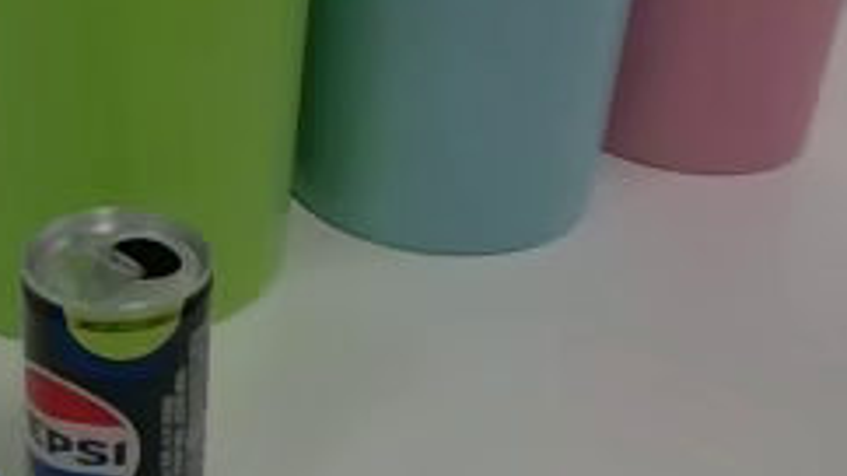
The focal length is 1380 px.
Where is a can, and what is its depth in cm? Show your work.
Pixel: (117, 400)
Endpoints: (26, 402), (208, 402)
Apparent size = 208 - 26 = 182 px
True size ≈ 5.0 cm
Distance from the camera = focal length · true size / apparent size = 1380 · 5.0 / 182 = 37.9 cm
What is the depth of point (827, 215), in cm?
69.0
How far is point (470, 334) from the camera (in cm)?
55.6
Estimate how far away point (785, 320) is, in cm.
59.3
